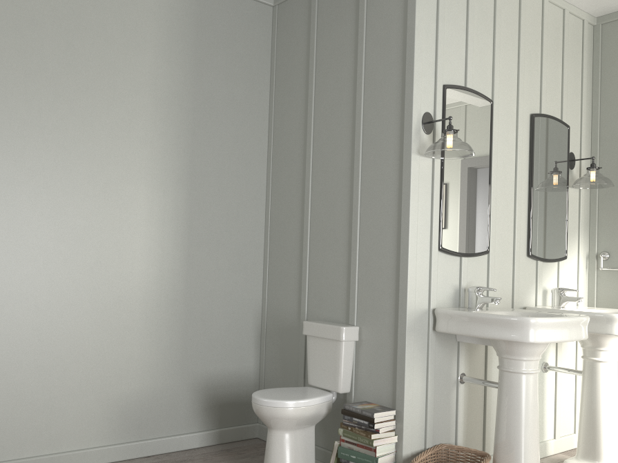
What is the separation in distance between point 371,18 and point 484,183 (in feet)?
3.46

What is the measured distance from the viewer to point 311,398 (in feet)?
9.77

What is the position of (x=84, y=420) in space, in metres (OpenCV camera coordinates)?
(-1.16, 0.98, 3.08)

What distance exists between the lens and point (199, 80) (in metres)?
3.57

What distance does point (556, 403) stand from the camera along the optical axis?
3773mm

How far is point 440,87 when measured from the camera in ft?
10.2

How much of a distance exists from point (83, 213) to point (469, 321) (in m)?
1.99

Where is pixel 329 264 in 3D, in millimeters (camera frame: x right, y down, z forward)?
(109, 184, 3378)

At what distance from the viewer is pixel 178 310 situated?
3444mm

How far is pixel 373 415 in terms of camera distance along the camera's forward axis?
280cm

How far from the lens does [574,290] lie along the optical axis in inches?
142

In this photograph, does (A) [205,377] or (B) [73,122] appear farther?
(A) [205,377]

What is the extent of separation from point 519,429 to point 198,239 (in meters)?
1.96

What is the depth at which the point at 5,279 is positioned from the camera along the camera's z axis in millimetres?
2850

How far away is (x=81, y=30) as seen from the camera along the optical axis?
312 centimetres

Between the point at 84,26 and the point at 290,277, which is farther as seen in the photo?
the point at 290,277

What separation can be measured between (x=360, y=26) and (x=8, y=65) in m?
1.79

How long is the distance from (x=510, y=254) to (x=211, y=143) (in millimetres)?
1833

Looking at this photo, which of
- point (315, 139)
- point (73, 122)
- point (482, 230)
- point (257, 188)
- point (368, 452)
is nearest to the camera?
point (368, 452)

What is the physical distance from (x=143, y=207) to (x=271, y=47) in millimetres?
1375

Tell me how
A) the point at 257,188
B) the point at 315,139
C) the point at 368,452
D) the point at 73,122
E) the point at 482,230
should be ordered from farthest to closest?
the point at 257,188
the point at 315,139
the point at 482,230
the point at 73,122
the point at 368,452

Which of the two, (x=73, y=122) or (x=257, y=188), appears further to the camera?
(x=257, y=188)

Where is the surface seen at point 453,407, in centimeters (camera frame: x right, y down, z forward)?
(74, 90, 315)
